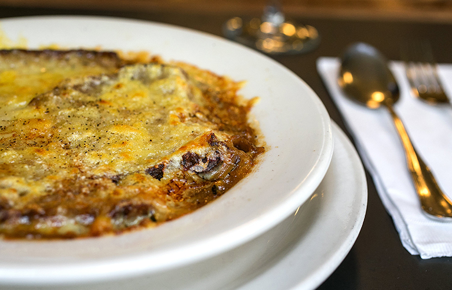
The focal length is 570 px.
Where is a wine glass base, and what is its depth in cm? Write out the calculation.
Pixel: (273, 36)
Edges: (223, 29), (319, 42)
Size in pixels = sqrt((319 - 223)^2 + (42 - 29)^2) = 97 px
Physical size: about 8.0 cm
Distance from the camera = focal length * physical size / size in pixels = 570 * 8.0 / 97 = 47.0 cm
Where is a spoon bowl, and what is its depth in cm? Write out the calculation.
Pixel: (367, 76)
Edges: (347, 49), (391, 103)
Size in pixels = sqrt((391 - 347)^2 + (103 - 49)^2) = 70 px
Physical size: about 4.8 cm
Distance from the camera = focal length * physical size / size in pixels = 570 * 4.8 / 70 = 39.1 cm
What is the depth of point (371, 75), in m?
0.397
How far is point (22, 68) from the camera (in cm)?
32.5
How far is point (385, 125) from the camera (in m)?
0.369
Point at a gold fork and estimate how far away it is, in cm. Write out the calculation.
Pixel: (423, 72)
Edges: (409, 42), (436, 104)
Size in pixels = sqrt((436 - 409)^2 + (104 - 42)^2) = 68 px
Physical size: about 4.9 cm
Distance from the camera = focal length * physical size / size in pixels = 570 * 4.9 / 68 = 41.1 cm
